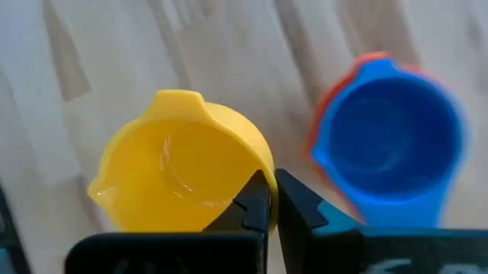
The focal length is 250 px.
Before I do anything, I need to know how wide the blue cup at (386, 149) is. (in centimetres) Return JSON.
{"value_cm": 8.0}
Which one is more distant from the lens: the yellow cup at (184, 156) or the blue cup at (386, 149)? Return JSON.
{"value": "blue cup"}
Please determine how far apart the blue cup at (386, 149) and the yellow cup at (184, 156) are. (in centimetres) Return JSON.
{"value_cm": 14.1}
